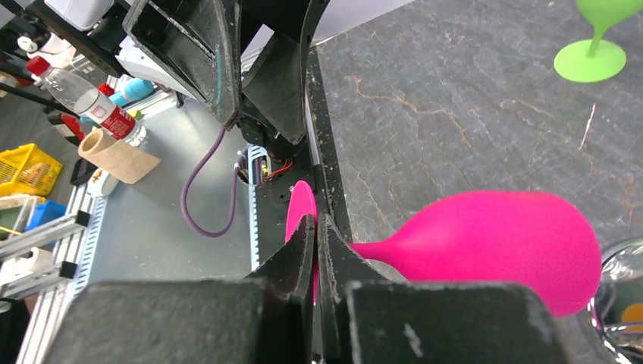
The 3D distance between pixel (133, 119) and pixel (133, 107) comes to 15 cm.
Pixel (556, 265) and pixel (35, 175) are 297 cm apart.
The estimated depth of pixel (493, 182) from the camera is 40 cm.
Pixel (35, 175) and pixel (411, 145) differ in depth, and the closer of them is pixel (411, 145).
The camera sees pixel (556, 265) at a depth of 17 cm.
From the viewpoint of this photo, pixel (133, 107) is 83 cm away.
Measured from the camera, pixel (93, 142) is 62 cm away.
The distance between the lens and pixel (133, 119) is 71 cm.
